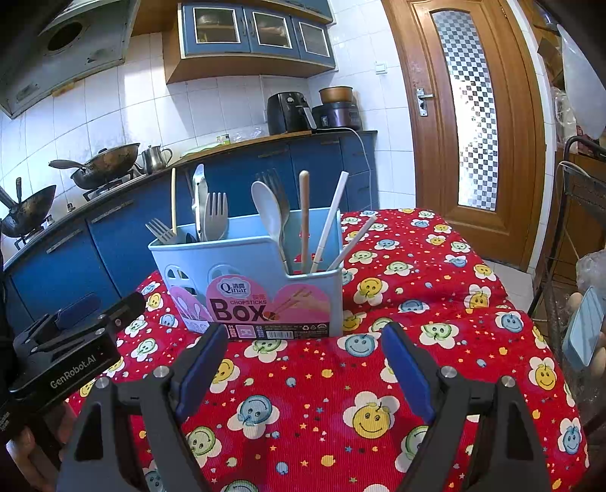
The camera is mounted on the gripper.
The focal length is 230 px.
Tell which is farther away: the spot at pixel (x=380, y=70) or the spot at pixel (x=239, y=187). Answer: The spot at pixel (x=380, y=70) is the more distant one.
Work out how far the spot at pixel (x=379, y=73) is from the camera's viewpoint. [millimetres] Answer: Roughly 1077 millimeters from the viewpoint.
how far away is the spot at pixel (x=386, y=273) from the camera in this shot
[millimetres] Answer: Looks like 275 millimeters.
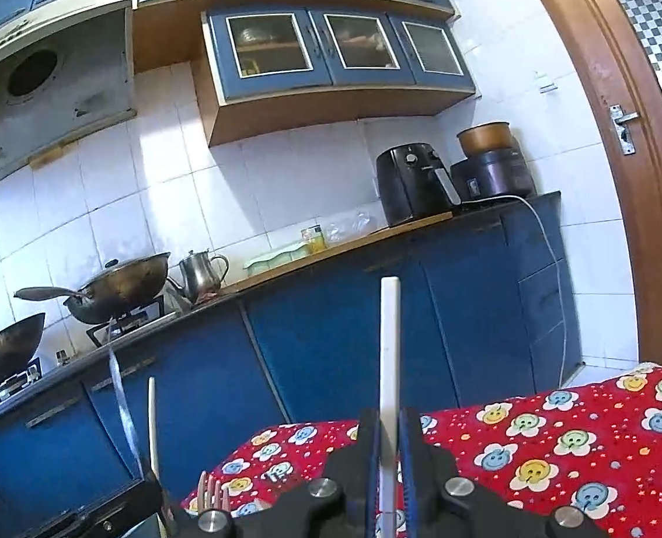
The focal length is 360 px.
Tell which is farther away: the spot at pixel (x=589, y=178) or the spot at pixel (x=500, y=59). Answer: The spot at pixel (x=500, y=59) is the more distant one.
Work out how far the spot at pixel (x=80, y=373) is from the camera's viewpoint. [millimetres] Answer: Roughly 567 millimeters from the viewpoint.
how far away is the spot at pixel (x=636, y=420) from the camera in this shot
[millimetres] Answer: Looks like 209 millimeters.
